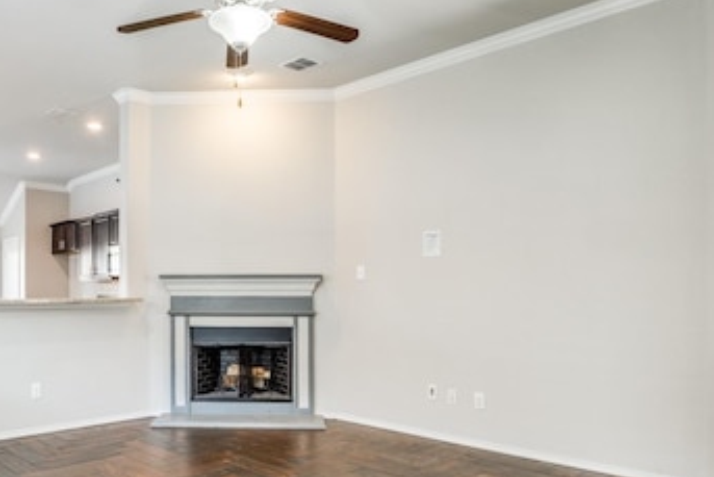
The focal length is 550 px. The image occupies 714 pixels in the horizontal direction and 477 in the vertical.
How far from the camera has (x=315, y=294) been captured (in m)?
5.03

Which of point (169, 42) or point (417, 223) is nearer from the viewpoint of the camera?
point (169, 42)

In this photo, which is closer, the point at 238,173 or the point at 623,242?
the point at 623,242

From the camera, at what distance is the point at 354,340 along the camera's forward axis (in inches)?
192

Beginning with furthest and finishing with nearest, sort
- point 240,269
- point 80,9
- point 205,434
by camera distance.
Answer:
1. point 240,269
2. point 205,434
3. point 80,9

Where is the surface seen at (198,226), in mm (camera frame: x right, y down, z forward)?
(-1479, -107, 4926)

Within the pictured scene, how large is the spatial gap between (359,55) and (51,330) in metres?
3.30

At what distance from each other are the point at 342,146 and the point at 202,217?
1.41 m

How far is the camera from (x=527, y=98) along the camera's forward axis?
4309 millimetres

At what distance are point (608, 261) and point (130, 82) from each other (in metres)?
3.91

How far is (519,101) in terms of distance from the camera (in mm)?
4339

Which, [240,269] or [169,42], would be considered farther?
[240,269]

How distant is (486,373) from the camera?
4.24 m

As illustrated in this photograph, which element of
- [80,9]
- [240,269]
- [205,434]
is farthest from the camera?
[240,269]

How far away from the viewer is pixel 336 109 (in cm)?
521

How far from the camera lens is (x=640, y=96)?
12.9 feet

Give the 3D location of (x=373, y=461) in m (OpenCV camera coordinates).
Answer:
(0.09, 1.53, 3.69)

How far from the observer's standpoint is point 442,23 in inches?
162

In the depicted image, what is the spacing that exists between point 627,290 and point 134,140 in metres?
4.00

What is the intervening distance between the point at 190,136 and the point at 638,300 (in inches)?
146

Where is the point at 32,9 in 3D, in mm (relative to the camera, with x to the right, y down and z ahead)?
(-2047, -1432, 3315)

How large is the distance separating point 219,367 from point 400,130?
104 inches

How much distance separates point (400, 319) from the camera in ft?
15.3
